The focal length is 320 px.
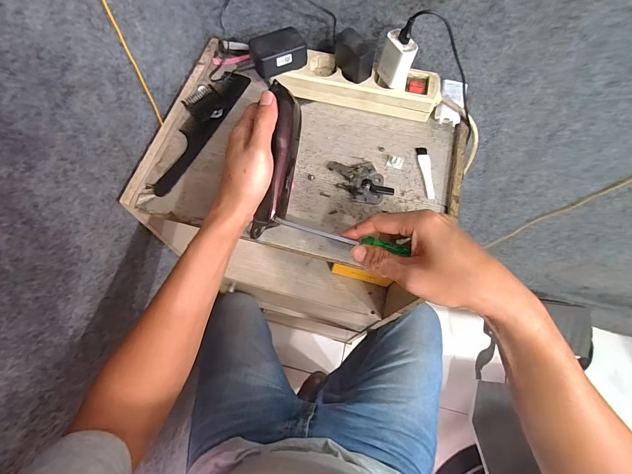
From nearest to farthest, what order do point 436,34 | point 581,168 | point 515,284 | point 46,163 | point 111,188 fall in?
point 515,284, point 46,163, point 111,188, point 436,34, point 581,168

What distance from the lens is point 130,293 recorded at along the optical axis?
460mm

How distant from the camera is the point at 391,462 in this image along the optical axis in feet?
1.754

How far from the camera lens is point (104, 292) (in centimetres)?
41.0

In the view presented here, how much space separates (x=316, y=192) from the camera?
410 millimetres

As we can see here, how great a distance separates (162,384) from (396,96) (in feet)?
1.446

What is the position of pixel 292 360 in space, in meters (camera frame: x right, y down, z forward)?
(-0.089, 0.459, 1.189)

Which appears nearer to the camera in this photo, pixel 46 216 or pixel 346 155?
pixel 46 216

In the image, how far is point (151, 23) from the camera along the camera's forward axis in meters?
0.373

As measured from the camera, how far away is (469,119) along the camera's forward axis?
43.5 centimetres

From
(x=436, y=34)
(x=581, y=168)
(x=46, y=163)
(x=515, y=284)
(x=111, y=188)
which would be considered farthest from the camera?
(x=581, y=168)

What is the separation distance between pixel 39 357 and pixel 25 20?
31.1 cm

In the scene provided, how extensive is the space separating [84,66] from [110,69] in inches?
1.24

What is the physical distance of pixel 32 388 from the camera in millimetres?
335

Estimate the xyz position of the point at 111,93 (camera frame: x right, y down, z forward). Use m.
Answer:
(-0.217, -0.151, 0.340)

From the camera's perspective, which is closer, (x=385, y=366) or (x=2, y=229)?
(x=2, y=229)

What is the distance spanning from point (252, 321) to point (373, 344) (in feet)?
0.917

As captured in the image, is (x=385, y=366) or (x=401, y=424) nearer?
(x=401, y=424)

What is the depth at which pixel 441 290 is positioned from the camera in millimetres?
264

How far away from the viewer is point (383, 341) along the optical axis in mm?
697

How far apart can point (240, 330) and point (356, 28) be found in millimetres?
598

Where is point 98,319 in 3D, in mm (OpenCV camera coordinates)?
(-279, 106, 413)

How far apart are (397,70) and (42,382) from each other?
0.538 m
